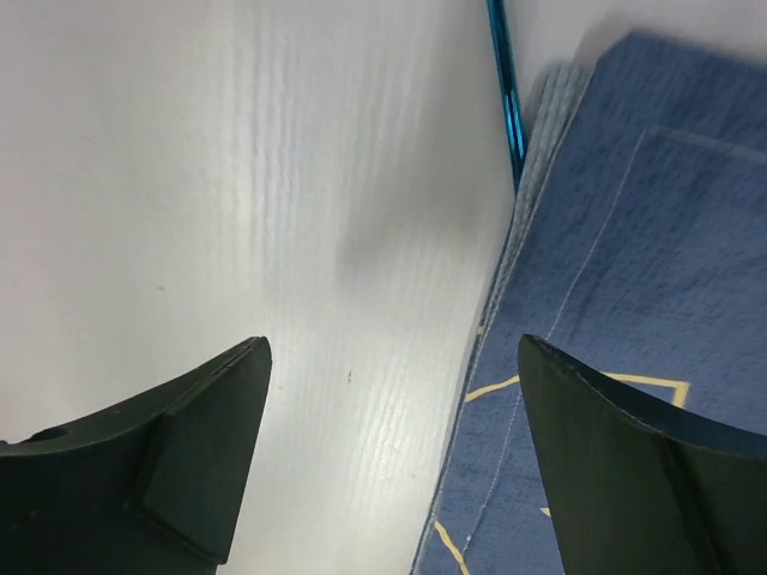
- Give me the side offset to the dark blue placemat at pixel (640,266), measured from the fingertips.
- right 8.1 centimeters
- how far ahead of the gripper tips is the dark blue placemat along its axis
- about 2.3 centimeters
